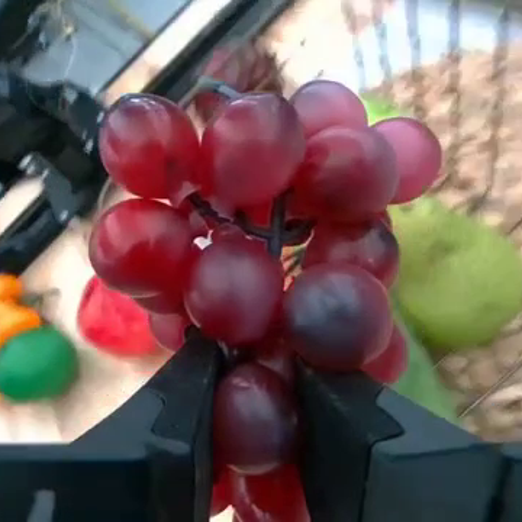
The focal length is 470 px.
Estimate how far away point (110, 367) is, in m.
0.436
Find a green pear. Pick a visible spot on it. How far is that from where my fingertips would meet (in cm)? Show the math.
Where the fingertips would meet: pixel (254, 345), depth ≈ 10.9 cm
Green pear: pixel (463, 280), depth ≈ 23.5 cm
Ahead = object depth - fingertip depth = 23.5 - 10.9 = 12.6 cm
Right of the fingertips ≈ 11.8 cm
Down from the fingertips ≈ -1.1 cm
Total distance = sqrt(ahead^2 + right^2 + down^2) = sqrt(12.6^2 + 11.8^2 + (-1.1)^2) = 17.3 cm
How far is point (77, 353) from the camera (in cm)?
46.8
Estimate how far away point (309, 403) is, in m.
0.085
